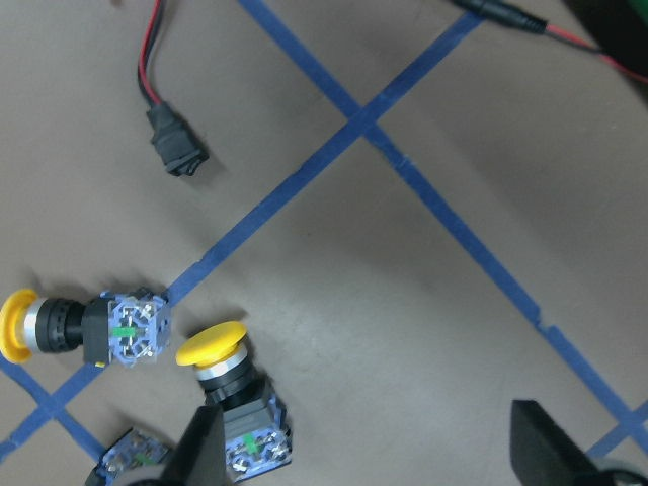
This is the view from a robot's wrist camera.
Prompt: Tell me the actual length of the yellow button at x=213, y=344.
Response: About 38mm.

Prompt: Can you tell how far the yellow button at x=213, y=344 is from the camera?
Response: About 236mm.

